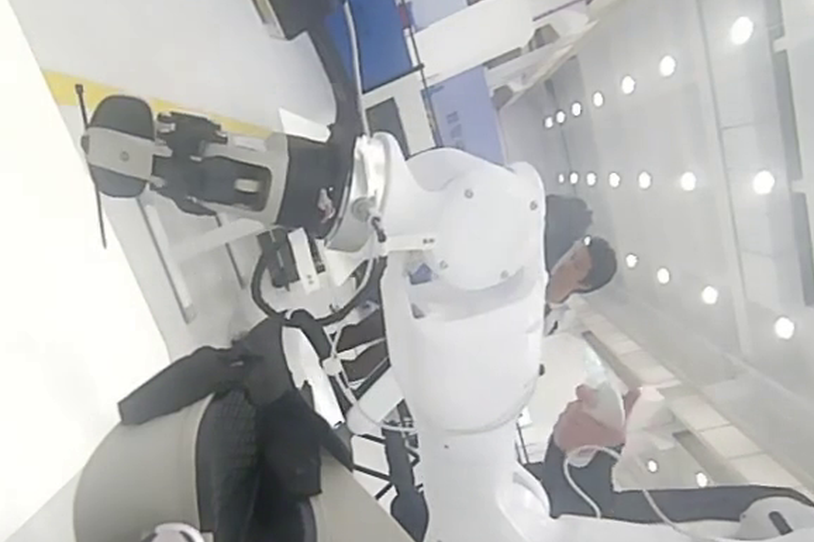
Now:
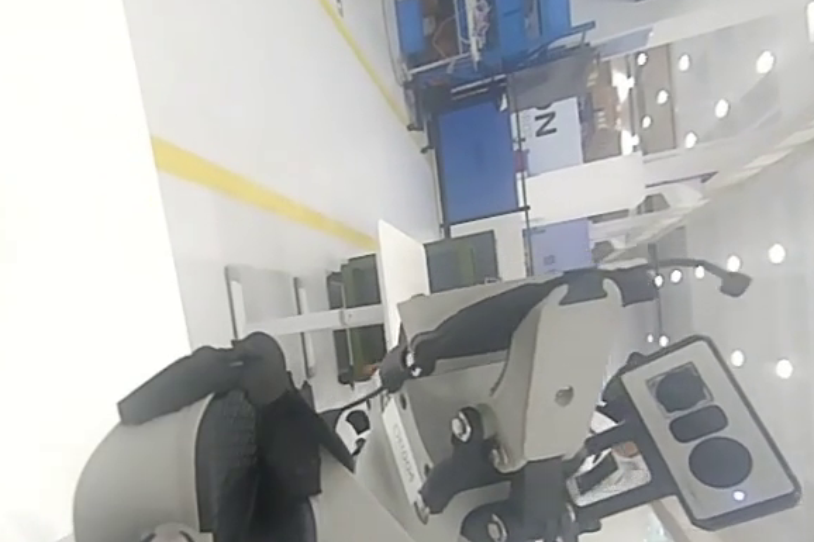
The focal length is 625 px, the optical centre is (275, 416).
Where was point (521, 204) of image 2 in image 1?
[415, 63]
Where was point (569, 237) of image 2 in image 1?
[468, 89]
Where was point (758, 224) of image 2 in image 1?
[646, 39]
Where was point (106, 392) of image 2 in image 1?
[71, 336]
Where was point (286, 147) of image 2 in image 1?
[165, 48]
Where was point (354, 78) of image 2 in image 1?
out of view
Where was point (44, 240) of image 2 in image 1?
out of view
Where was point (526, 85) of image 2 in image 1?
out of view
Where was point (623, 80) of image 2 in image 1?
out of view
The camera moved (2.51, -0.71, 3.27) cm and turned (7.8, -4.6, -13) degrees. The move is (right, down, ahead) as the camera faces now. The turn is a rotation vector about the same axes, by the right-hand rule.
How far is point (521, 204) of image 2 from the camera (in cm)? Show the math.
In image 1: (415, 63)
Lens distortion: small
Without the rotation = (415, 63) rotated by (-7.8, 4.6, 13) degrees = (523, 203)
Disparity in x = 523 - 521 = 2 px, too small to triangulate
Estimated depth ≈ 555.5 cm
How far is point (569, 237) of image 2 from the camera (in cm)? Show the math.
In image 1: (468, 89)
Lens distortion: small
Without the rotation = (468, 89) rotated by (-7.8, 4.6, 13) degrees = (570, 237)
Disparity in x = 570 - 569 = 1 px, too small to triangulate
Estimated depth ≈ 592.7 cm
